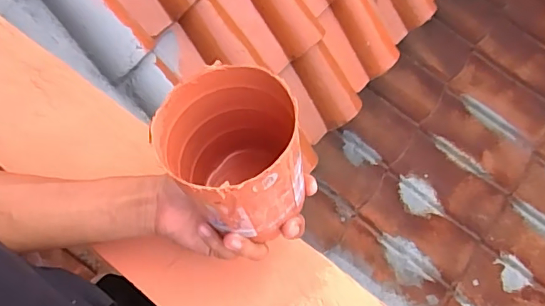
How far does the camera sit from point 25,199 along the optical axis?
40.6 cm

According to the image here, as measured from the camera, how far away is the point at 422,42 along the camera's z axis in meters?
1.779

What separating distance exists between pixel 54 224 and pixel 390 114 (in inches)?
57.01

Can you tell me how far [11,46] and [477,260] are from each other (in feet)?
5.116

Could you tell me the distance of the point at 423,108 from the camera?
1736 millimetres

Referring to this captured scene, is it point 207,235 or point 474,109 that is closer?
point 207,235

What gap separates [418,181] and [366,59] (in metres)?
0.545

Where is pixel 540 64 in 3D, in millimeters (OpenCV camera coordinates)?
(1016, -334, 1858)

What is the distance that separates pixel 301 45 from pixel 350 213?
0.644m

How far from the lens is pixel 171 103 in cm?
30.7

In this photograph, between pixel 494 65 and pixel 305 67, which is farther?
pixel 494 65

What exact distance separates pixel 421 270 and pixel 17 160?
54.42 inches

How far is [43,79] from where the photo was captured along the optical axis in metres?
0.524

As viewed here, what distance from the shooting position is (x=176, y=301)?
0.444 metres

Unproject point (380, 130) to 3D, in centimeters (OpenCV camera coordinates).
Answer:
(37.8, -7.8, 169.8)

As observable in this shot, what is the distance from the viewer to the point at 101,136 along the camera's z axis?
0.503 metres

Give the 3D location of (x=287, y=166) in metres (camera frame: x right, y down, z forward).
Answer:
(0.009, 0.008, 0.294)

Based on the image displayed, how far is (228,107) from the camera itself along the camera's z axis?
1.160 ft

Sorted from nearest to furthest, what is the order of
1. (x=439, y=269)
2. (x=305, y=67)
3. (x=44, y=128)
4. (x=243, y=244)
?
(x=243, y=244) < (x=44, y=128) < (x=305, y=67) < (x=439, y=269)

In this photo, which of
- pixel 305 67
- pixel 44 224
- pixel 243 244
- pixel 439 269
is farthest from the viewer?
pixel 439 269

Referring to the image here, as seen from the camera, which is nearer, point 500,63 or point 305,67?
point 305,67

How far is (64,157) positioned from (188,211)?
0.172 meters

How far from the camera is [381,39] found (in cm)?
131.9
